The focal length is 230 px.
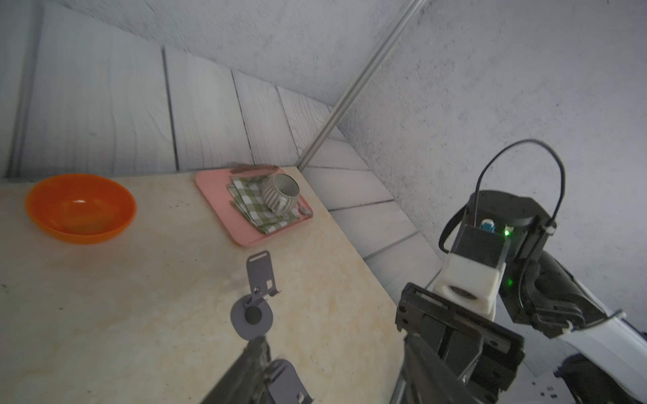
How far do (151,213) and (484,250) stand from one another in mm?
538

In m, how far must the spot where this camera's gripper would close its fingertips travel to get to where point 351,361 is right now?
0.53

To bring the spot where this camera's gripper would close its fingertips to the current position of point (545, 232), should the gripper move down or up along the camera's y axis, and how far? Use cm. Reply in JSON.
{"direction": "up", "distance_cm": 3.6}

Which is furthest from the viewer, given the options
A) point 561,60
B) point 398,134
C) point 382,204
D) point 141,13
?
point 382,204

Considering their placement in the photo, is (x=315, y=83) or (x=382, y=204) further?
(x=382, y=204)

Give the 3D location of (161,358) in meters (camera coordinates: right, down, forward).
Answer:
(-0.253, 0.199, 0.335)

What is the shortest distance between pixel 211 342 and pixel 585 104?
87.3cm

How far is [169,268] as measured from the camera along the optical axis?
1.335 feet

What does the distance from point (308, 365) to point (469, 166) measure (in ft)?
2.04

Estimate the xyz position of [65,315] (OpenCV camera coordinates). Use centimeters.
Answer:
(-35.3, 12.4, 29.9)

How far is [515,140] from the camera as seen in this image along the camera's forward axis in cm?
56.4

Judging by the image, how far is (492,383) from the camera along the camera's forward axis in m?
0.19

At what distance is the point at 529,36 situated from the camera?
515mm

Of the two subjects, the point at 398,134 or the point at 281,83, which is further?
the point at 398,134

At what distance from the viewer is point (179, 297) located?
39.2cm

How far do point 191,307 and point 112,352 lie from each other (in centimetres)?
10.7

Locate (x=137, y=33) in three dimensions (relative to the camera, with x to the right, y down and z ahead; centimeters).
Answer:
(-30.1, -26.2, 35.1)

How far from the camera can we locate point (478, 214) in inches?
8.03

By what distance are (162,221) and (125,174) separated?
0.12 metres

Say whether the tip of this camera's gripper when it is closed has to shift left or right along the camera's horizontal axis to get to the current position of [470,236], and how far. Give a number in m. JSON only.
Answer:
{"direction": "right", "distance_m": 0.096}

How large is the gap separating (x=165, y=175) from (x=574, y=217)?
3.092 ft

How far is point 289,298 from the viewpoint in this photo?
1.744 feet

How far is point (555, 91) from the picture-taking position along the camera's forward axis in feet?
1.67

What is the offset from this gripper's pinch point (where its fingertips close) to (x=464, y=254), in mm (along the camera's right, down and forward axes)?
(88, -26, 55)

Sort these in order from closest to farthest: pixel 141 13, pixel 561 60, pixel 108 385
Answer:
pixel 108 385 < pixel 141 13 < pixel 561 60

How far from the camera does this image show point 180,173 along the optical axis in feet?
1.75

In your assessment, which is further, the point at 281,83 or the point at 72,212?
the point at 281,83
